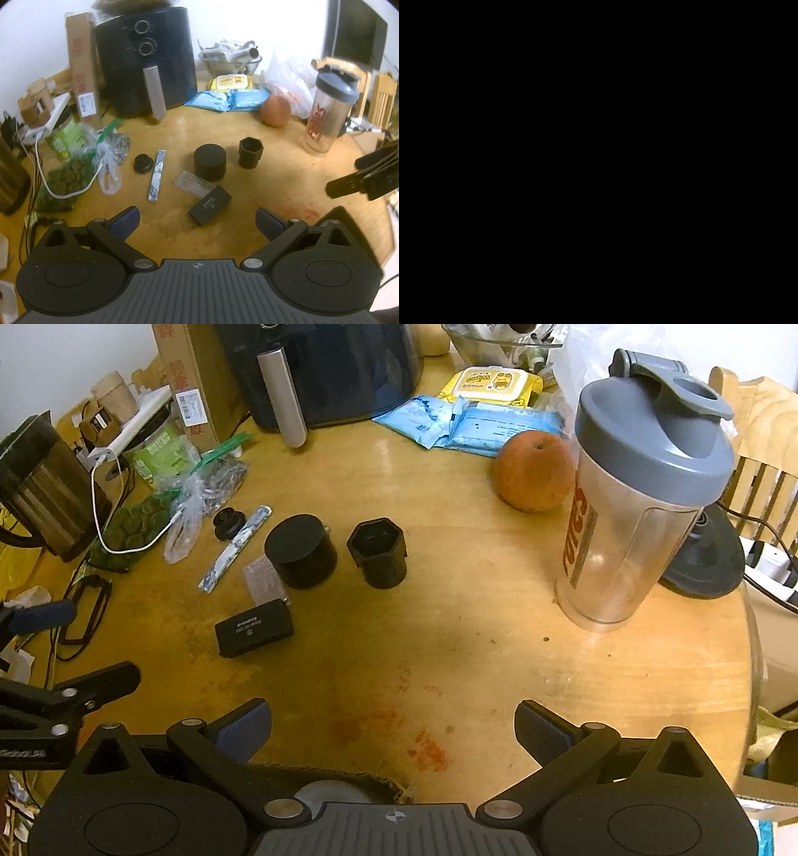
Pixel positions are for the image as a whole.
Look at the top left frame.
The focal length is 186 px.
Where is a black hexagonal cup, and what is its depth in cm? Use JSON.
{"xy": [251, 152], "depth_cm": 31.2}
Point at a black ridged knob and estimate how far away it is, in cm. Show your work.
Position in the image: (143, 163)
Opposite edges: (143, 153), (143, 174)
Size in pixels = 174 - 153 = 21 px
True size ~ 4.1 cm
Depth = focal length * true size / size in pixels = 186 * 4.1 / 21 = 36.3 cm
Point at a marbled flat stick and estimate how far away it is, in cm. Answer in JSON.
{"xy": [157, 178], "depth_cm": 33.5}
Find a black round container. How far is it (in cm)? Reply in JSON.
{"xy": [210, 162], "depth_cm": 31.0}
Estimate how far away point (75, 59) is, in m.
0.30
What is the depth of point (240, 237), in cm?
26.3
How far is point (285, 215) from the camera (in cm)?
27.8
